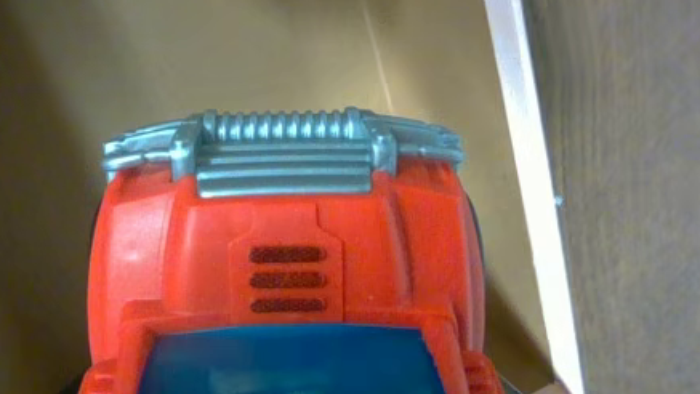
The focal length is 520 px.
[request] How far is point (136, 148) from me, looking through this camera?
A. 8.1cm
B. 13.8cm
[reply] A. 8.1cm
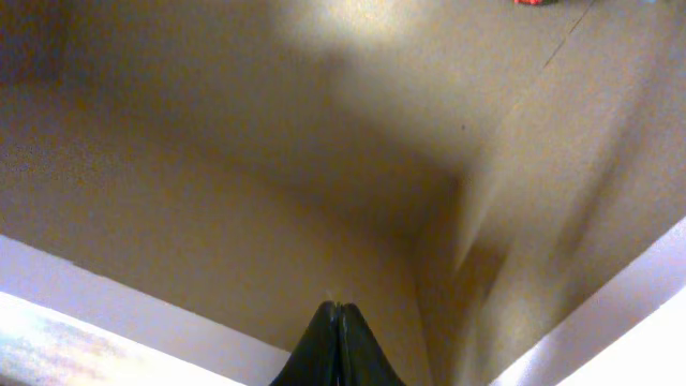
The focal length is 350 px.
[request] How far is point (417, 202) from me, looking through this camera?
A. 8.5cm
B. 4.3cm
C. 17.0cm
[reply] C. 17.0cm
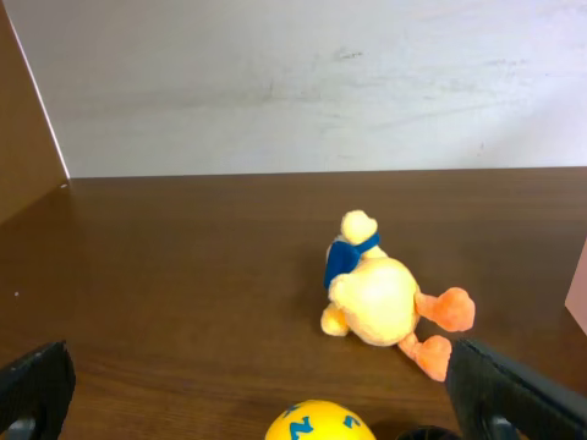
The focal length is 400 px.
[request] How far is point (56, 67) from me, looking through this camera?
A. 118.9cm
B. 62.1cm
[reply] B. 62.1cm
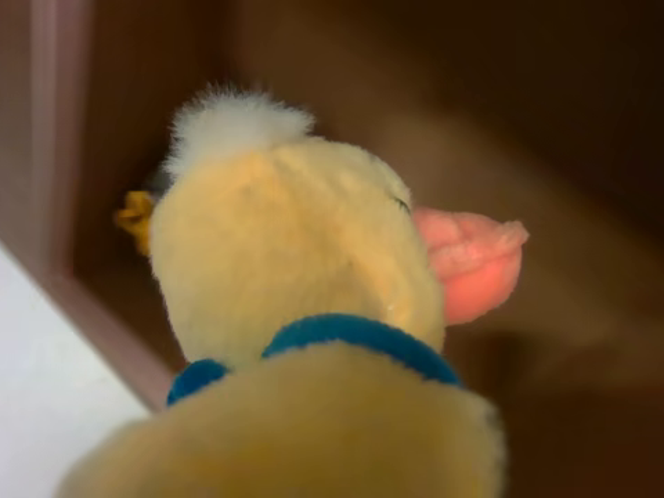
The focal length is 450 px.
[request] How far is point (520, 49) from me, looking through this camera?
A. 57.4cm
B. 14.9cm
C. 29.3cm
[reply] B. 14.9cm
